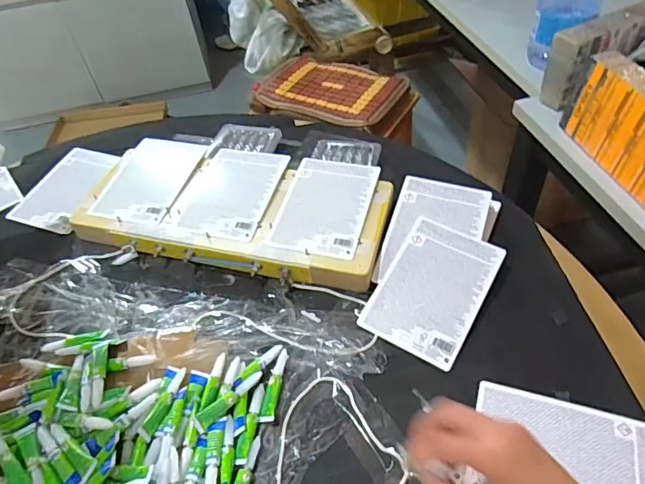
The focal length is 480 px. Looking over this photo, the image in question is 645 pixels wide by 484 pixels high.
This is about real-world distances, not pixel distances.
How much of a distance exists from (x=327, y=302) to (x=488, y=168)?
56.50 inches

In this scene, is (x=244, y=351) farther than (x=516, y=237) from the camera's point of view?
No

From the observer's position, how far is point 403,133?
1.24 meters

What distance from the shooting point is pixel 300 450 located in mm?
481

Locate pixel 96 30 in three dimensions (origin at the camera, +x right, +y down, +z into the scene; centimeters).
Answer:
(-98.1, -91.7, 210.5)

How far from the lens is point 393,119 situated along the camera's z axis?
1.17m

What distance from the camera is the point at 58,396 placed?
508 millimetres

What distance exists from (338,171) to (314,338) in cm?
24.9

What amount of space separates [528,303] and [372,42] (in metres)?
1.08

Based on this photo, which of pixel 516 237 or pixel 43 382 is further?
pixel 516 237

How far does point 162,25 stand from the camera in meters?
2.12

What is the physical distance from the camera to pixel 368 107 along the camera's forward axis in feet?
3.64

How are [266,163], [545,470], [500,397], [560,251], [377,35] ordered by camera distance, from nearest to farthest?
1. [545,470]
2. [500,397]
3. [560,251]
4. [266,163]
5. [377,35]

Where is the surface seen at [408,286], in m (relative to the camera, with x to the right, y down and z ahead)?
(0.103, 0.053, 0.581)

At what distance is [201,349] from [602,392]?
0.43 m

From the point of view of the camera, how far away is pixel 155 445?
47.0 cm

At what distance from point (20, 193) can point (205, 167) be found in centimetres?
31.3

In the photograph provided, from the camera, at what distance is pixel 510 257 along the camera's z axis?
23.78 inches

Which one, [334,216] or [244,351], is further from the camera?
[334,216]

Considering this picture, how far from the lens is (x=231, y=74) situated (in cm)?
251.2

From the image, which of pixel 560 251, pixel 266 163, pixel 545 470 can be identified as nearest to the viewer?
pixel 545 470

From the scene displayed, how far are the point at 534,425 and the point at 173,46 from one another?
217.3cm

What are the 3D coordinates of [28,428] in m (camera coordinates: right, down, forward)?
(-0.297, 0.189, 0.491)
